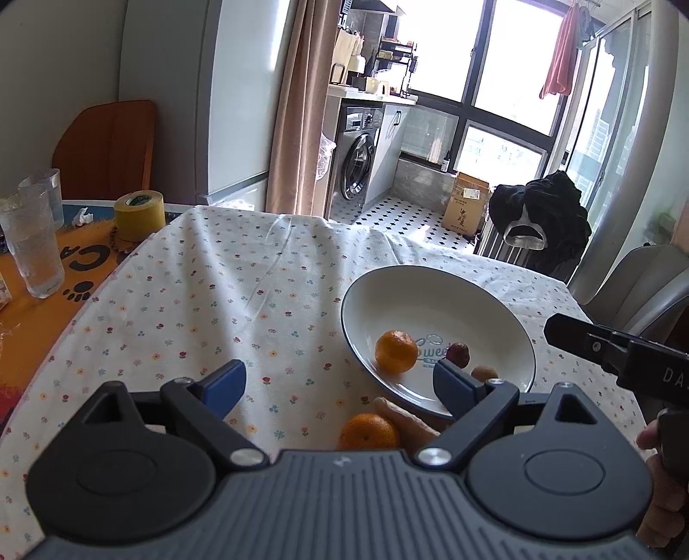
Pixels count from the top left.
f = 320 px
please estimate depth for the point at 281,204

Close to 125.8 cm.

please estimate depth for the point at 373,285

Close to 34.8 cm.

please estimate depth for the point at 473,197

Close to 227.1 cm.

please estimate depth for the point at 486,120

Close to 223.7 cm.

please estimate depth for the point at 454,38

Close to 198.9 cm.

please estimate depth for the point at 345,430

Close to 21.2 cm.

